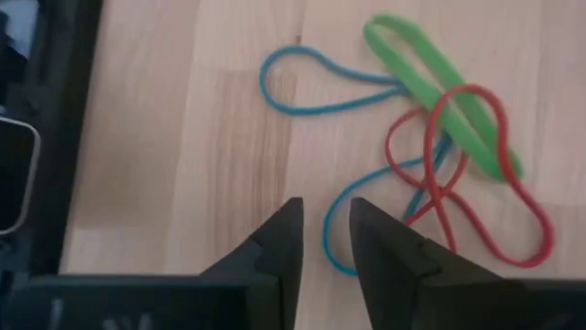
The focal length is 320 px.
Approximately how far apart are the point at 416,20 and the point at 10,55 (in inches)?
6.42

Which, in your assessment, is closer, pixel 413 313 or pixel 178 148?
pixel 413 313

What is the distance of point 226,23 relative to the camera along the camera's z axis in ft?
0.44

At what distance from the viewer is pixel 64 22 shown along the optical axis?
0.14 m

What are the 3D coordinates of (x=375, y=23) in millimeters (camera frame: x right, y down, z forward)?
(33, -57, 128)

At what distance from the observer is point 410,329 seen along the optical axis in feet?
0.21

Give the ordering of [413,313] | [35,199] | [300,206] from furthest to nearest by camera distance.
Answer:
[35,199] → [300,206] → [413,313]

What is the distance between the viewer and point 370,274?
0.286ft

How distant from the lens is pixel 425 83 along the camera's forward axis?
0.398ft

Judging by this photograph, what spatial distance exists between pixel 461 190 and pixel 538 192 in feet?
0.09

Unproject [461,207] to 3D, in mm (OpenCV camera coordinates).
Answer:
(63, 16, 117)

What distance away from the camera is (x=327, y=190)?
123mm

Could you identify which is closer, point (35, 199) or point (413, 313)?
point (413, 313)

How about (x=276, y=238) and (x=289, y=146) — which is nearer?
(x=276, y=238)

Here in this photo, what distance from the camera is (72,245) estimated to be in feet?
0.43

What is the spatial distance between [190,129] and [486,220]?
0.12 m

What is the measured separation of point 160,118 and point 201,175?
3.0 centimetres

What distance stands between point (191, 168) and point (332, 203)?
58 mm

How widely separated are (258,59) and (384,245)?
9.2 centimetres

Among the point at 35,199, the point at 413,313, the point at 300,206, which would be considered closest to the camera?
the point at 413,313

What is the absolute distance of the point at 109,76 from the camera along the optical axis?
138 mm

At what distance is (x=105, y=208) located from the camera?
13.2cm

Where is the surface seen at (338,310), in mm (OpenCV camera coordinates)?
(17, 54, 118)
